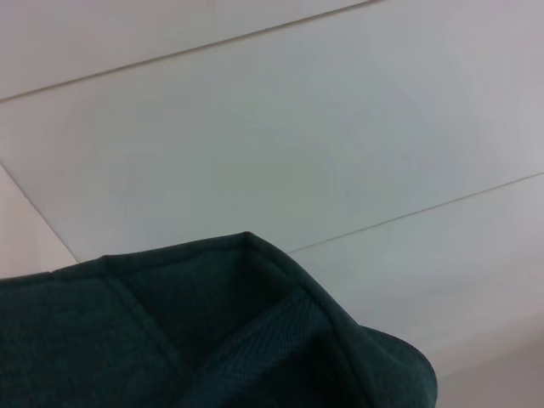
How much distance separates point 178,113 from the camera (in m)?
0.486

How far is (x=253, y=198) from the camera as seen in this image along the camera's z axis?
0.612 metres

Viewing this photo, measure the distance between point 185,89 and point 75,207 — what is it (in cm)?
18.7

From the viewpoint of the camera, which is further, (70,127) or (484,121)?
(484,121)

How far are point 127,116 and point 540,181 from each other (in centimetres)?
58.5

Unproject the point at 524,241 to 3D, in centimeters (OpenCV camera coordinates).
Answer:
(43.5, 6.1, 88.3)

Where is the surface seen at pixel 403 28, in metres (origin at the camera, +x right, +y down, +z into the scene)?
(0.125, -0.163, 0.478)

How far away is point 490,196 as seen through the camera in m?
0.741

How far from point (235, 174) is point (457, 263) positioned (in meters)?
0.494

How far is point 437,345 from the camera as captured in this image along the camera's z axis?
1189 millimetres

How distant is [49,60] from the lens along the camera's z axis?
411 millimetres

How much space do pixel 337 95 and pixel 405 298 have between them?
1.776ft

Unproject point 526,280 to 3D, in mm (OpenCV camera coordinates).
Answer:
(505, 144, 1016)

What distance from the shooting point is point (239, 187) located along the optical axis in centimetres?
58.9

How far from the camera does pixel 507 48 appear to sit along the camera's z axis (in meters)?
0.531

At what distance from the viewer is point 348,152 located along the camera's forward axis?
58.9 cm

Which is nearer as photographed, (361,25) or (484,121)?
(361,25)

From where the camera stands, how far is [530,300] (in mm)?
1114

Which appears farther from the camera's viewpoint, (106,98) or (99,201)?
(99,201)

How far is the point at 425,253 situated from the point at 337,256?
6.28 inches

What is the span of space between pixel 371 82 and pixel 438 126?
123 millimetres
